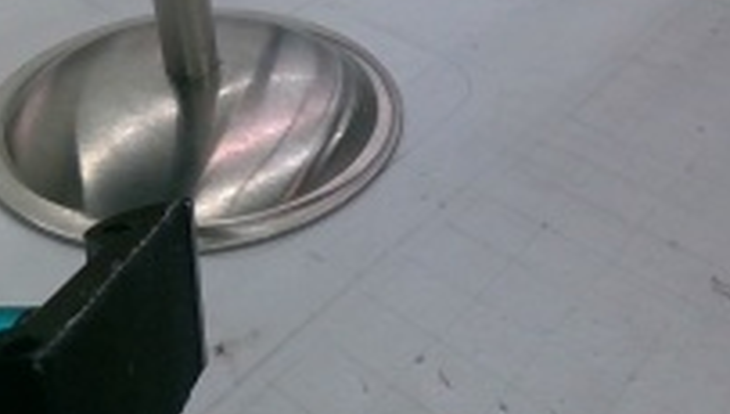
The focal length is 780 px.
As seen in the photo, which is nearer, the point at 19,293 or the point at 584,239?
the point at 19,293

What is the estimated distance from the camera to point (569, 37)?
1.138 ft

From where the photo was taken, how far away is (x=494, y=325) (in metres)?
0.219

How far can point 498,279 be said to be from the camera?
0.233 meters

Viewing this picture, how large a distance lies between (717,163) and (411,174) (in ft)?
0.371

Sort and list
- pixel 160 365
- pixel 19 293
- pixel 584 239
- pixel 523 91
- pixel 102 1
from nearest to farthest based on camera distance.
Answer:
pixel 160 365, pixel 19 293, pixel 584 239, pixel 523 91, pixel 102 1

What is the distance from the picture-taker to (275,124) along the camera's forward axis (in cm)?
28.0

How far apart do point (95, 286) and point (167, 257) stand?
16 millimetres

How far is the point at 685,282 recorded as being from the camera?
9.19 inches

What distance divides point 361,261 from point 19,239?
10.3 cm

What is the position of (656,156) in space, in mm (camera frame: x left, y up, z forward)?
(-107, 19, 282)

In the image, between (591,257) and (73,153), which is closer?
(591,257)

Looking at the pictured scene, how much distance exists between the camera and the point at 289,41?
0.323 meters

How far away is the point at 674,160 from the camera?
0.279 m

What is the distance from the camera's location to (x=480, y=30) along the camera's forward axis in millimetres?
350

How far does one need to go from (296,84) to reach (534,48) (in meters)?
0.110

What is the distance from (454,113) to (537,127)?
32 millimetres

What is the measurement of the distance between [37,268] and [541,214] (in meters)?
0.156

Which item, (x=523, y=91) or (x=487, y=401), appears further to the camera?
(x=523, y=91)

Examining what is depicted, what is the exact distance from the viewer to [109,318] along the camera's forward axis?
80mm

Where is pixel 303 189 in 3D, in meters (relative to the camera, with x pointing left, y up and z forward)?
(0.020, 0.006, 0.256)

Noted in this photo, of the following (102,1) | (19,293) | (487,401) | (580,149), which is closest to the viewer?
(487,401)

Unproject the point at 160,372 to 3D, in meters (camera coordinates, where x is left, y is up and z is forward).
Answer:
(0.024, -0.019, 0.092)
